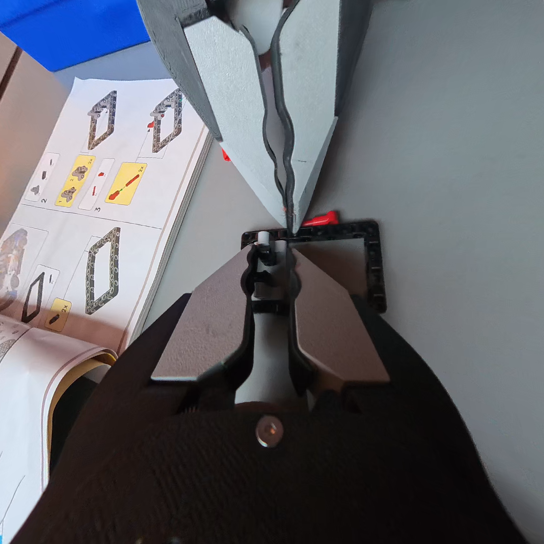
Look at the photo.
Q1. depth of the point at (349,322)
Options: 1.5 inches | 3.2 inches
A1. 3.2 inches

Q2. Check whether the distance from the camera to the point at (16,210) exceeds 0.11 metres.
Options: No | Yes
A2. Yes

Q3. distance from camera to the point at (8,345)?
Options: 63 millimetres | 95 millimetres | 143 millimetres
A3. 143 millimetres

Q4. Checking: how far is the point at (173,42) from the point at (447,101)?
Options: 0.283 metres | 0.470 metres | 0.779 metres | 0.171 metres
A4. 0.171 metres

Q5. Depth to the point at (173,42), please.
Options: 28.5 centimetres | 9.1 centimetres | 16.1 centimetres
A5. 9.1 centimetres

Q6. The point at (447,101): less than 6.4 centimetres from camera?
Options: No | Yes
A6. No

